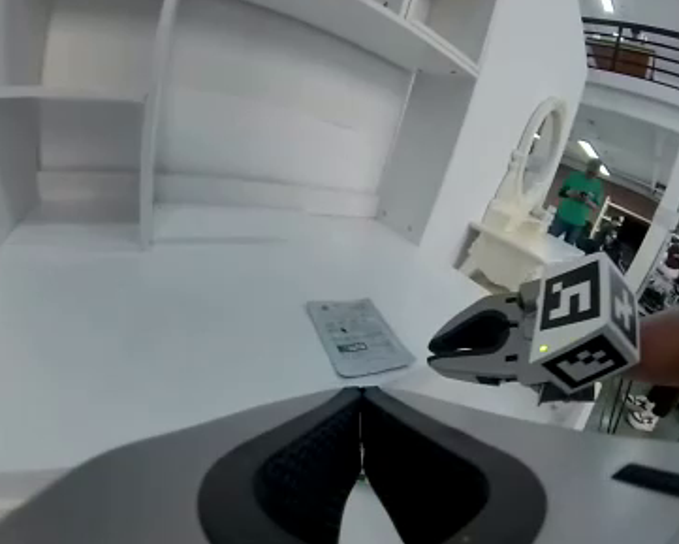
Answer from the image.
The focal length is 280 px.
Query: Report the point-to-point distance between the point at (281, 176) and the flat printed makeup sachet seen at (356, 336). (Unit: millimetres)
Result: My estimate is 528 millimetres.
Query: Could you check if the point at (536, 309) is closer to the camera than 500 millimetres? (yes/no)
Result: yes
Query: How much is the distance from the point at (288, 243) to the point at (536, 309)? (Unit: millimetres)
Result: Roughly 494 millimetres in a straight line.
